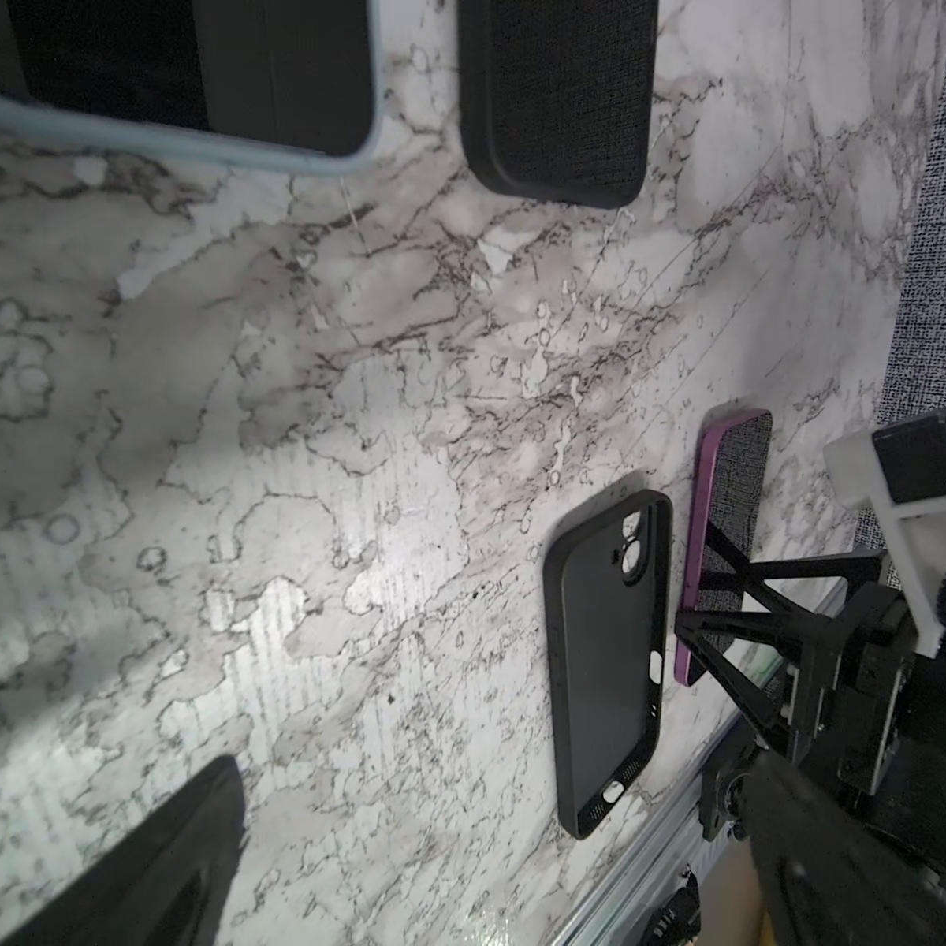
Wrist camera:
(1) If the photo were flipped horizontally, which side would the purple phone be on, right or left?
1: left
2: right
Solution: 1: left
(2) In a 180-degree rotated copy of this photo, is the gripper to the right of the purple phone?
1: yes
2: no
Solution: 1: yes
